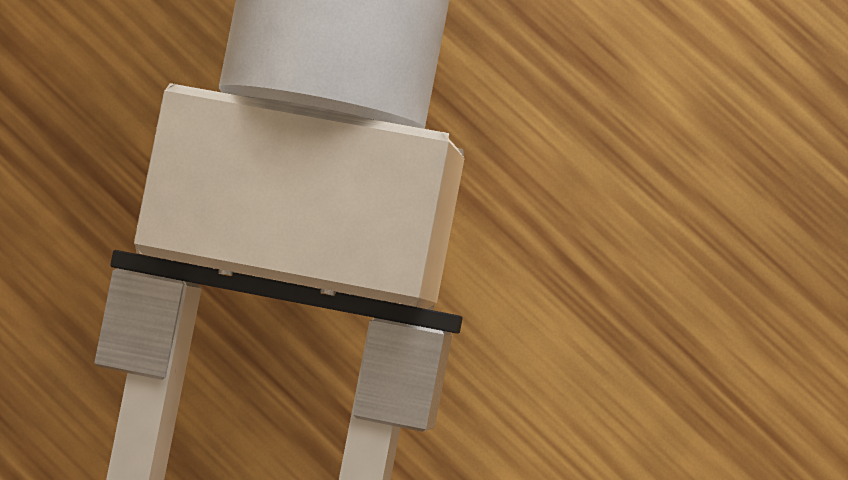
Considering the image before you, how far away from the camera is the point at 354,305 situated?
64.9 centimetres

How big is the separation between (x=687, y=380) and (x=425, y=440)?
0.353ft

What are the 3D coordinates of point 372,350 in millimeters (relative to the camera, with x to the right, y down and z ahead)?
(-17, 36, 641)

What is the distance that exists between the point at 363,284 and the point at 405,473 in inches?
7.07

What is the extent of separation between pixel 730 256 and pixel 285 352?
184 mm

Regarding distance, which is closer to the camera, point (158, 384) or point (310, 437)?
point (158, 384)

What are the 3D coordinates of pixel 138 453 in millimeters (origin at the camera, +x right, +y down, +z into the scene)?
(-93, 70, 650)

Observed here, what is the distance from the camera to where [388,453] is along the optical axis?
2.108ft

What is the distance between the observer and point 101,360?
0.65m

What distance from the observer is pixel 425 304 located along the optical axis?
65.8 cm

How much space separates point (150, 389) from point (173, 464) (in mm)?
147

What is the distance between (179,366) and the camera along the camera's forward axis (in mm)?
661

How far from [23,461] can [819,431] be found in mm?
317

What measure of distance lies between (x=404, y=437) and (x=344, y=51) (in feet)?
0.71

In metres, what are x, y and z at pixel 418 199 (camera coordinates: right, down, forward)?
(-0.002, -0.013, 0.629)

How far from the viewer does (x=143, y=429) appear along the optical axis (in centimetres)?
65.0

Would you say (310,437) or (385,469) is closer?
(385,469)

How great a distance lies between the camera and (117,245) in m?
0.81

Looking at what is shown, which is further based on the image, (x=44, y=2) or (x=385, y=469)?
(x=44, y=2)

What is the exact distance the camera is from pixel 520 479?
0.79 meters

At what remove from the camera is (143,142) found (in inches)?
31.93
